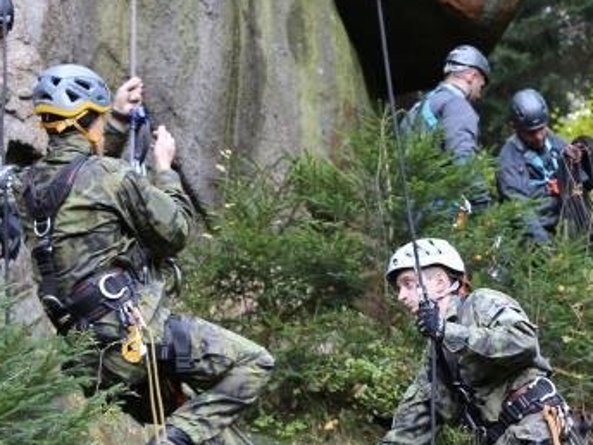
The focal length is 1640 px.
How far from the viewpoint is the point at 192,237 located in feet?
43.3

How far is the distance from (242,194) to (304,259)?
2.91 feet

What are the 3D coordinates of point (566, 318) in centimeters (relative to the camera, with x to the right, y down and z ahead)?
(186, 66, 1125)

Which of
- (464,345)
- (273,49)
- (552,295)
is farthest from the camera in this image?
(273,49)

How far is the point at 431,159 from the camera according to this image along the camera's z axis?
41.0 ft

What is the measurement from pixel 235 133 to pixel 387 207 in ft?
10.2

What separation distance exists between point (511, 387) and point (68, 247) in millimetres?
2561

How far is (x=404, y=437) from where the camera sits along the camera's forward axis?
878 centimetres

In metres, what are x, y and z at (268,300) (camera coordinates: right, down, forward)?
(-0.21, 0.57, 11.99)

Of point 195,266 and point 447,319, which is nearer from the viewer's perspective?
point 447,319

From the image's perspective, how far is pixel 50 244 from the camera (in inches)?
360

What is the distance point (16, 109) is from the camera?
41.8ft

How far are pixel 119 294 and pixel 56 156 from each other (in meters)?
0.96

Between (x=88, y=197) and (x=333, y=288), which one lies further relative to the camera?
(x=333, y=288)

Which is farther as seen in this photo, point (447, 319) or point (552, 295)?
point (552, 295)

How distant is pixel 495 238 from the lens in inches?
475

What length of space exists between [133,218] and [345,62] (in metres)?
7.81

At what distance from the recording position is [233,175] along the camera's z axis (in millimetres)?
13739

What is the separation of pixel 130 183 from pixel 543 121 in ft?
17.4

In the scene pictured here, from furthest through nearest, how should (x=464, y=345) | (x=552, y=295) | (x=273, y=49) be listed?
(x=273, y=49) → (x=552, y=295) → (x=464, y=345)

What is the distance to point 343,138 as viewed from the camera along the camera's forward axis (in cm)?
1540

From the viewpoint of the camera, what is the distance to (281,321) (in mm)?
11837

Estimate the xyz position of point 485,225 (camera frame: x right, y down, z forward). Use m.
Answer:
(1.40, 0.02, 12.08)
